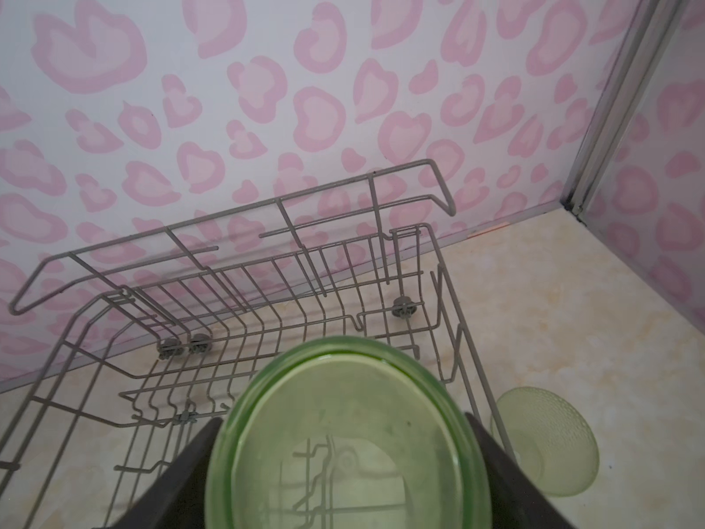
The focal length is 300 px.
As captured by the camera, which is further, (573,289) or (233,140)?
(573,289)

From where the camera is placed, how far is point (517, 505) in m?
0.062

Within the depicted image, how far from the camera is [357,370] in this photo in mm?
86

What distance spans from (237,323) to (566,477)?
0.444 m

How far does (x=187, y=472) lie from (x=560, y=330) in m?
0.456

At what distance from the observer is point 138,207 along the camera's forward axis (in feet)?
1.259

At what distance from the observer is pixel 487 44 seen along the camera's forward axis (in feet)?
1.165

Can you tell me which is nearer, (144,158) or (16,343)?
(144,158)

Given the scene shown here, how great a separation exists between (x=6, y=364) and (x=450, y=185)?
0.854m

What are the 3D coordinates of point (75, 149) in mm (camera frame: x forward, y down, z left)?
(322, -124, 318)

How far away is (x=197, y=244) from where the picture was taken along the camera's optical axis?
17.40 inches

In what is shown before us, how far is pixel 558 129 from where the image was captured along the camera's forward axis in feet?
1.503

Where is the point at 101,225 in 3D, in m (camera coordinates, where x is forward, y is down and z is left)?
(0.386, -0.050, 0.345)

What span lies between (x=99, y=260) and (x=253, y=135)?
0.298 meters

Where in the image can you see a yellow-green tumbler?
(347, 412)

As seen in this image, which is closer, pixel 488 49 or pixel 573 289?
pixel 488 49

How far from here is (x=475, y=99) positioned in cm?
39.6

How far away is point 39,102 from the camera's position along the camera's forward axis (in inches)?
11.34
